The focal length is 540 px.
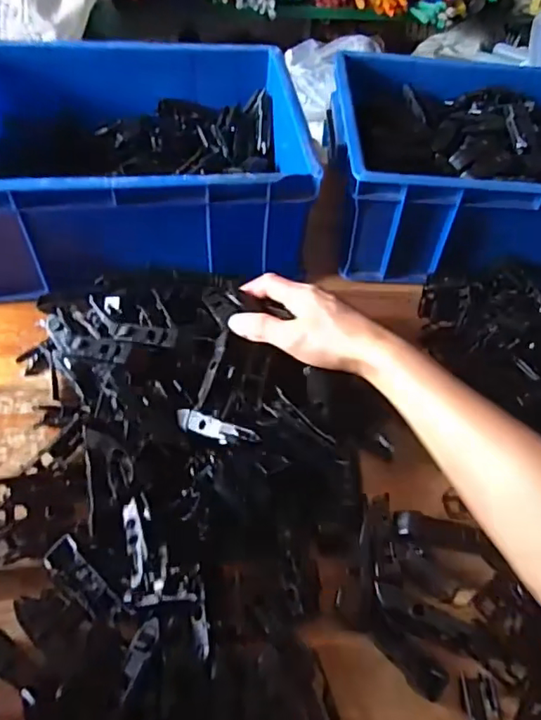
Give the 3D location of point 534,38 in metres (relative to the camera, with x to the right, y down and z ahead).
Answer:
(0.463, -0.567, 0.871)

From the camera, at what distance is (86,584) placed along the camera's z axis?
1.120ft

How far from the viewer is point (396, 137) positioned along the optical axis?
57.2cm

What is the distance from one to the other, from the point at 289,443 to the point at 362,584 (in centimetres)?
10.0

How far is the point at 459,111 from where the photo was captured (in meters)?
0.586

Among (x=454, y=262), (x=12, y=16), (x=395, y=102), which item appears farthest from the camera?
(x=12, y=16)

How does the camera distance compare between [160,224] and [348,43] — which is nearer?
[160,224]

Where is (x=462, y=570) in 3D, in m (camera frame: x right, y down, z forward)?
(0.131, 0.140, 0.372)

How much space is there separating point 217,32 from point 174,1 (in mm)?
163

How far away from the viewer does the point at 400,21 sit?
1.740m

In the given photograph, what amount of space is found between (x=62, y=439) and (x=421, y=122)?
18.67 inches

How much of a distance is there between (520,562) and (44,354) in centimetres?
37.1

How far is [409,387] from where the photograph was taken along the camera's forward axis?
357 mm

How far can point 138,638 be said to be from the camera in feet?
1.063

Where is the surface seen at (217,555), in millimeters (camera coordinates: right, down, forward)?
(-31, 118, 349)

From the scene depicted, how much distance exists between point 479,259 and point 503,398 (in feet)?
0.527

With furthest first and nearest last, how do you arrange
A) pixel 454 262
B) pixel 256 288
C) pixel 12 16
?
pixel 12 16 > pixel 454 262 > pixel 256 288

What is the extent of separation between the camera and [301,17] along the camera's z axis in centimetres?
170.9

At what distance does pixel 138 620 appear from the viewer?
1.094 ft

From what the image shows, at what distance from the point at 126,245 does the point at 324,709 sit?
0.456m

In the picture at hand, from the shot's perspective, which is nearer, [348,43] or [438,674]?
[438,674]

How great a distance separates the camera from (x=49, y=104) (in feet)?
1.941

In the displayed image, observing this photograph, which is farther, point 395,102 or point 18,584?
point 395,102
